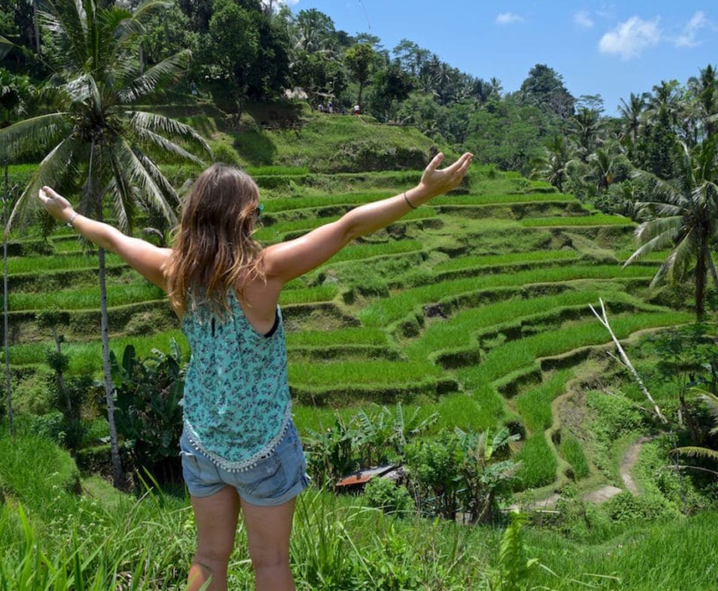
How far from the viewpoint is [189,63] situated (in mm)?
26754

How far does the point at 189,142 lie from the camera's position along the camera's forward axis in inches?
399

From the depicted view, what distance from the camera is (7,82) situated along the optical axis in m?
10.2

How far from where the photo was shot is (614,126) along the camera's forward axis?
4824 centimetres

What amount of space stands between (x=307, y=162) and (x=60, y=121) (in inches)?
707

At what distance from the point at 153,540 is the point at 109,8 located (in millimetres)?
9438

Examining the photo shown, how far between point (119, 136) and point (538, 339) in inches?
414

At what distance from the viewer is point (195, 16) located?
111ft

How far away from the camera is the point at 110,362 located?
1026 cm

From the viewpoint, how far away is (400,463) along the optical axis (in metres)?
9.34

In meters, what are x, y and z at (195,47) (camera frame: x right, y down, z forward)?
(-6.74, -10.19, 27.80)

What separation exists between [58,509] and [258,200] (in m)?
3.81

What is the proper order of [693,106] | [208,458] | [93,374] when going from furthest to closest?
[693,106]
[93,374]
[208,458]

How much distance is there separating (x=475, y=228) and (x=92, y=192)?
14.9 meters

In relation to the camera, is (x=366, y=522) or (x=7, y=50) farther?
(x=7, y=50)

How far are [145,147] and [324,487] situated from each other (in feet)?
27.1

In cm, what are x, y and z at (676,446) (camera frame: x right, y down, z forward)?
(574, 274, 1225)

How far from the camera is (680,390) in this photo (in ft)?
45.0

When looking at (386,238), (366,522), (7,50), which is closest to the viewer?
(366,522)

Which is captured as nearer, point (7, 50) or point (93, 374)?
point (7, 50)

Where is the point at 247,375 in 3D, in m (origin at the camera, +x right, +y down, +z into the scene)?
(-0.34, 0.24, 2.04)

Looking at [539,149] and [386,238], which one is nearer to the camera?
[386,238]

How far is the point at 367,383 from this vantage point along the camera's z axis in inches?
490
